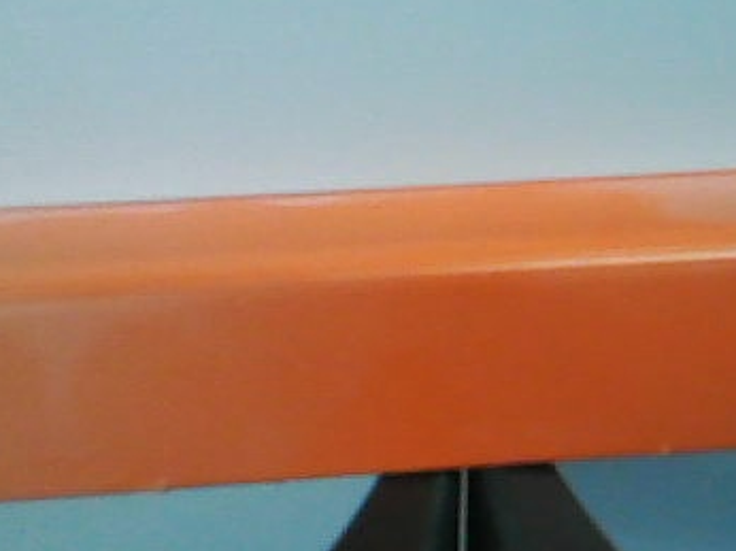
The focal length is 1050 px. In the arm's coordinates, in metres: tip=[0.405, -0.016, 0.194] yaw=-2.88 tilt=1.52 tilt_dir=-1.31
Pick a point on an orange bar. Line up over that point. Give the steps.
Orange bar: pixel (488, 328)
Where the gripper would land: (464, 477)
Gap right in the picture: about 0.003 m
Gap up in the picture: about -0.010 m, ignoring height (the point only appears above the landing spot because of the viewpoint)
Picture right, in the arm's axes = (cos(yaw), sin(yaw)) = (cos(-2.88), sin(-2.88)) = (-0.966, -0.259)
Picture up, in the arm's axes = (-sin(yaw), cos(yaw)) = (0.259, -0.966)
Move = gap right * picture right + gap up * picture up = 0.003 * (-0.966, -0.259) + (-0.010) * (0.259, -0.966) = (-0.005, 0.009) m
Target = tip + move = (0.405, -0.016) + (-0.005, 0.009) = (0.400, -0.007) m
Length of the move = sqrt((-0.005)^2 + 0.009^2) = 0.010 m
Already lined up (within 0.02 m)? 0.010 < 0.02, so yes
